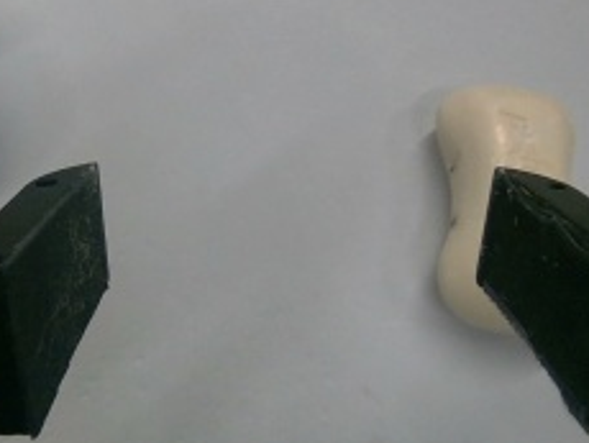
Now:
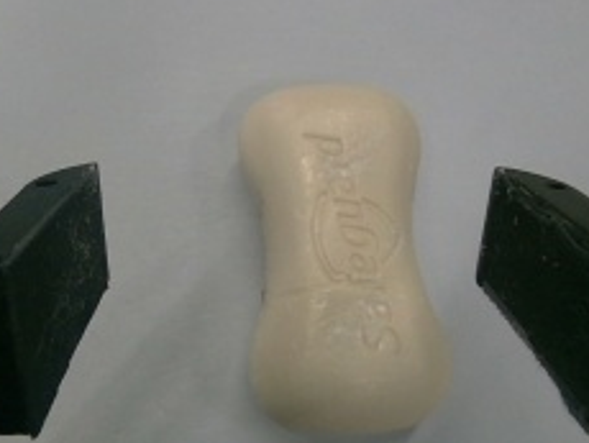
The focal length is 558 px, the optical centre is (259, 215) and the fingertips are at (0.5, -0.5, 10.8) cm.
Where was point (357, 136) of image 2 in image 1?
[537, 118]
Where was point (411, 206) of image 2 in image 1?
[569, 174]
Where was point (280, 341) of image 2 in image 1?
[472, 250]
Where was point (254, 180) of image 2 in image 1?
[453, 141]
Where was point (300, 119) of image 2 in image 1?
[496, 99]
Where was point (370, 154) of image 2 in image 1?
[545, 132]
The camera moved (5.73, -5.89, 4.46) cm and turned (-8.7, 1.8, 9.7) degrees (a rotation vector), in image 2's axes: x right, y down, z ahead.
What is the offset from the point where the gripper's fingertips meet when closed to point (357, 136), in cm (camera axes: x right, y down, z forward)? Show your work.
Match in image 1: (537, 118)
Lens distortion: small
With the camera's turn undone = (537, 118) rotated by (8.7, -1.8, -9.7) degrees = (499, -16)
Shift in y = -16 - 136 = -152 px
Pixels from centre = -16 - 215 = -231 px
Depth = (focal length · move down - pixels from centre · move ahead) / shift = (558 · (-5.89) - (-231) · 4.46) / (-152) = (-3286.62 - (-1030.26)) / (-152) = -2256.36 / (-152) = 14.8 cm
Right of the camera = (x - centre x) · depth / focal length = (357 - 259) · 14.8 / 558 = 2.6 cm
Down from the camera = (y - centre y) · depth / focal length = (136 - 215) · 14.8 / 558 = -2.1 cm
Offset = (right, down, depth) - fingertips = (2.6, -2.1, 14.8) - (0.5, -0.5, 10.8) = (2.1, -1.6, 4.0) cm
If I closed now, would that point be between the fingertips? no
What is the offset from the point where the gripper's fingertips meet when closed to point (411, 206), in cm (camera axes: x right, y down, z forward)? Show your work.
Match in image 1: (569, 174)
Lens distortion: small
With the camera's turn undone = (569, 174) rotated by (8.7, -1.8, -9.7) degrees = (537, 37)
Shift in y = 37 - 206 = -169 px
Pixels from centre = 37 - 215 = -178 px
Depth = (focal length · move down - pixels from centre · move ahead) / shift = (558 · (-5.89) - (-178) · 4.46) / (-169) = (-3286.62 - (-793.88)) / (-169) = -2492.74 / (-169) = 14.7 cm
Right of the camera = (x - centre x) · depth / focal length = (411 - 259) · 14.7 / 558 = 4.0 cm
Down from the camera = (y - centre y) · depth / focal length = (206 - 215) · 14.7 / 558 = -0.2 cm
Offset = (right, down, depth) - fingertips = (4.0, -0.2, 14.7) - (0.5, -0.5, 10.8) = (3.5, 0.3, 3.9) cm
If I closed now, would that point be between the fingertips? no
